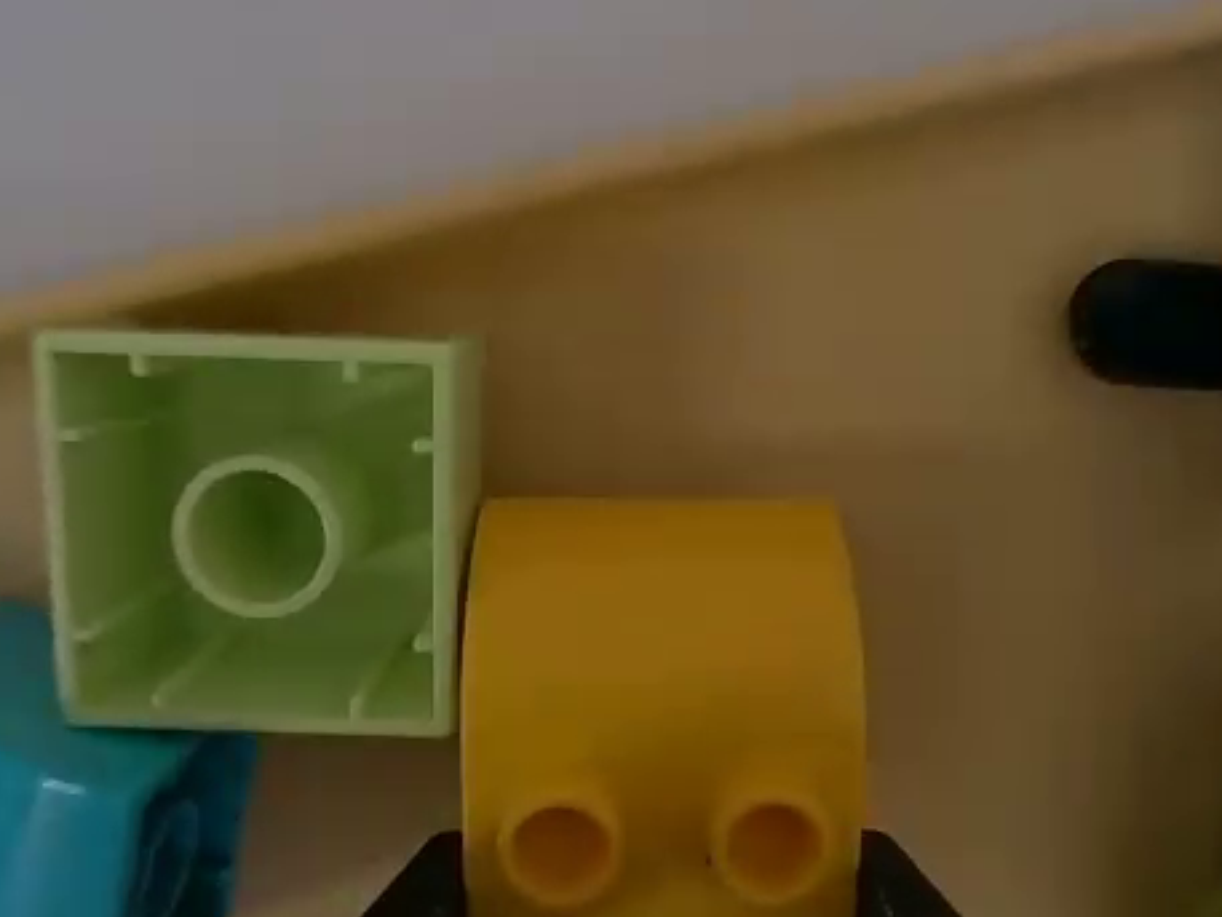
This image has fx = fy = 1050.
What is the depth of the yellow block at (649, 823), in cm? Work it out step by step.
Actual size ≈ 3.0 cm
Opposite edges: (466, 823), (859, 823)
Size in the image = 859 - 466 = 393 px
Depth = focal length × actual size / size in the image = 1050 × 3.0 / 393 = 8.0 cm
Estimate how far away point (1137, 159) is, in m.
0.100
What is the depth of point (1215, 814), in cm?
11.3
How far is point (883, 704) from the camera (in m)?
0.110
